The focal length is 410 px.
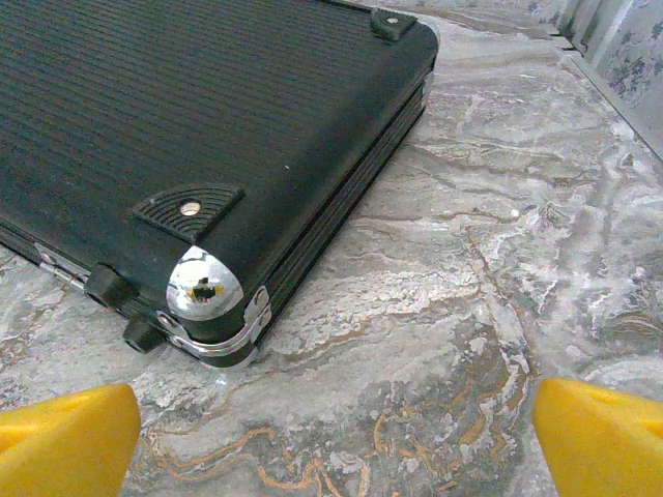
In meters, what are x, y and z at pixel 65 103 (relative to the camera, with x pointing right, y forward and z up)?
(-0.106, 0.159, 0.058)

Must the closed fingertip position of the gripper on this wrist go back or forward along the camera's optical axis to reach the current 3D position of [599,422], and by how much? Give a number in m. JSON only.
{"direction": "back", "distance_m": 0.020}

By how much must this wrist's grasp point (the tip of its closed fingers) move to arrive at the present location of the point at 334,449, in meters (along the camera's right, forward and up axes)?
(-0.001, 0.049, -0.036)

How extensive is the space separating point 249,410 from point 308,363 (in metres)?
0.028

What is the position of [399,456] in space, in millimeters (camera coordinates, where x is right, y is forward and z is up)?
(23, 142, -73)

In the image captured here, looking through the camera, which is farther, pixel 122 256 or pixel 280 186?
pixel 280 186

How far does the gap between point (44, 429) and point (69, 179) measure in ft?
0.289

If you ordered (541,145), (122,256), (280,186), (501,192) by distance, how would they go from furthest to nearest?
(541,145) → (501,192) → (280,186) → (122,256)

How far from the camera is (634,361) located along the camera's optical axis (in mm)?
166

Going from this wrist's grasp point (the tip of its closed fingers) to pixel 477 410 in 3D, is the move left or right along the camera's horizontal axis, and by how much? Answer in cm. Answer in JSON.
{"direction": "right", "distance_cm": 5.3}

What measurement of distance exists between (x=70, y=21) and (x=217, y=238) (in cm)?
17.4

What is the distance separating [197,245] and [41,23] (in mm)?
178

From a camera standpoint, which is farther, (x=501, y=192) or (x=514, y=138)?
(x=514, y=138)

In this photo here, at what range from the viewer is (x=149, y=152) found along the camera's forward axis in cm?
14.1

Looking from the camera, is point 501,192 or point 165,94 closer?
point 165,94

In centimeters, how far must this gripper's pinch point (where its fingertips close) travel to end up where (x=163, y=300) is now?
5.8

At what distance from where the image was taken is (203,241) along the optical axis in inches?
4.56

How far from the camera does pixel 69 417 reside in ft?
0.244

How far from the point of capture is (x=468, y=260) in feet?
0.644

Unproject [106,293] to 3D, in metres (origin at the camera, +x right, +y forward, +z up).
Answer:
(-0.066, 0.117, -0.013)

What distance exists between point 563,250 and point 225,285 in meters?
0.171

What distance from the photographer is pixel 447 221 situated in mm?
212

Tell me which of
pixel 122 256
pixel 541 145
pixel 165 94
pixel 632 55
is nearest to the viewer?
pixel 122 256

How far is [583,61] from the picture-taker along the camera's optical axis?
1.203 ft

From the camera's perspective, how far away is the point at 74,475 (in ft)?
0.240

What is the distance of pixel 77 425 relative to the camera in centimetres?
7.4

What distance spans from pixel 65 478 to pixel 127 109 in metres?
0.133
